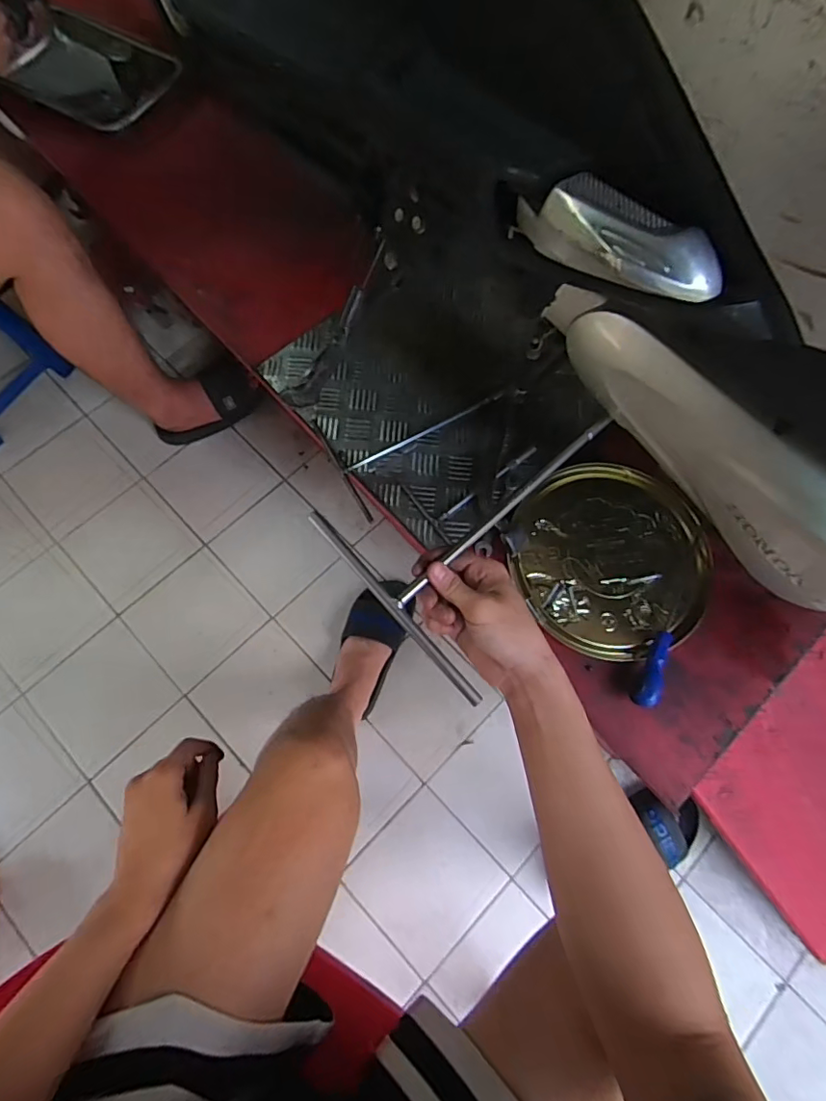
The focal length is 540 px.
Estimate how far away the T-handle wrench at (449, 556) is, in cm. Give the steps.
Edge pixels: (608, 417), (472, 706)
Real size across the line of sight ≈ 27.6 cm
Size in pixels = √((608 - 472)² + (706 - 417)²) = 319 px
Depth = focal length × real size / size in pixels = 540 × 27.6 / 319 = 46.7 cm
